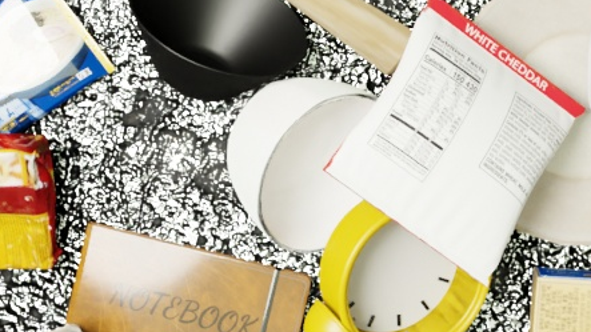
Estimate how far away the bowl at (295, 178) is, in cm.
80.6
